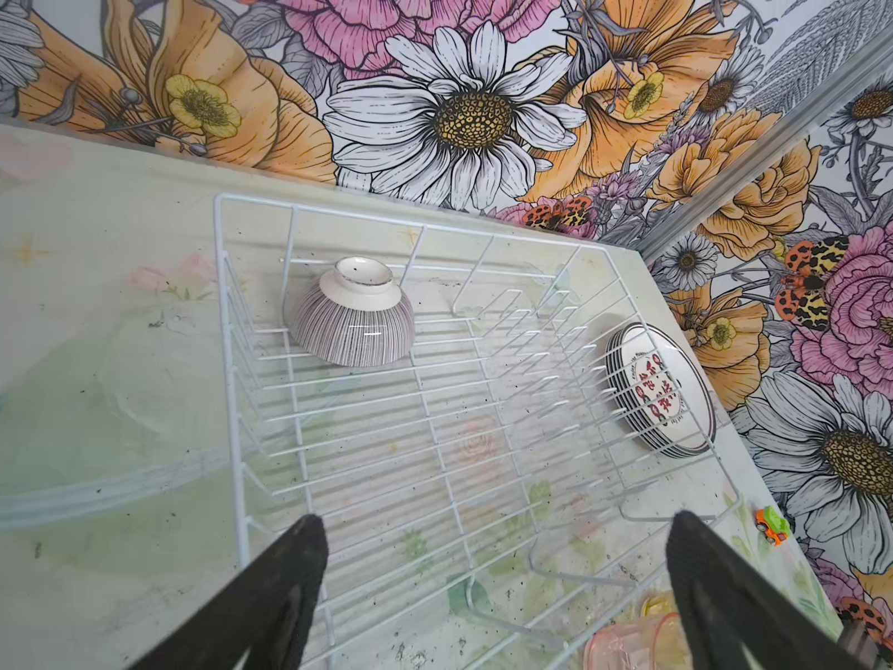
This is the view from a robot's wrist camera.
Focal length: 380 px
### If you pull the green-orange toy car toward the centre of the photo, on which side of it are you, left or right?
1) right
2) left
2) left

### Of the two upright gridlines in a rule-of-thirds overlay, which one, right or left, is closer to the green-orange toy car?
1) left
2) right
2) right

